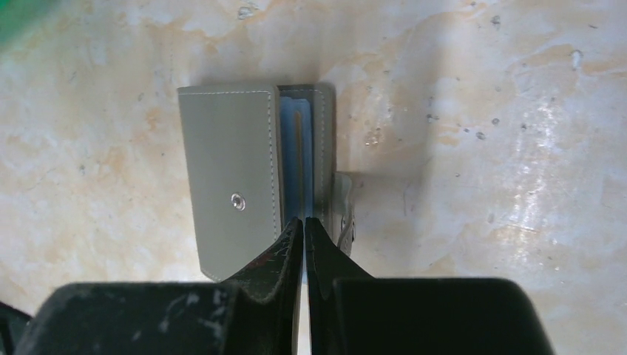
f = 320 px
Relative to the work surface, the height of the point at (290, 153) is 0.6 in.
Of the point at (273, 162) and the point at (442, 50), the point at (442, 50) is lower.
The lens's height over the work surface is 5.7 in.
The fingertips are 0.7 in off the work surface.
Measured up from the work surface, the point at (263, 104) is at 1.2 in.
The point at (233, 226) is 1.0 in above the work surface.
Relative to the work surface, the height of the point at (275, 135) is 1.2 in.
